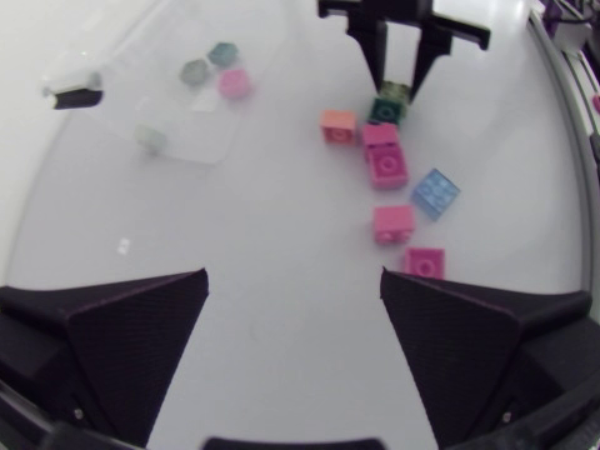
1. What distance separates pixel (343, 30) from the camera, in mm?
329 millimeters
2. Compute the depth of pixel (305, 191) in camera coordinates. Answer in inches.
10.4 inches
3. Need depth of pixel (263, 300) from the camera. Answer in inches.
9.5 inches
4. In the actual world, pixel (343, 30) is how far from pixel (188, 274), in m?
0.388 meters
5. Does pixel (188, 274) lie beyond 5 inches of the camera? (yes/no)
No
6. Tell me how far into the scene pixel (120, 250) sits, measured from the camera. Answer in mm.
290 millimeters
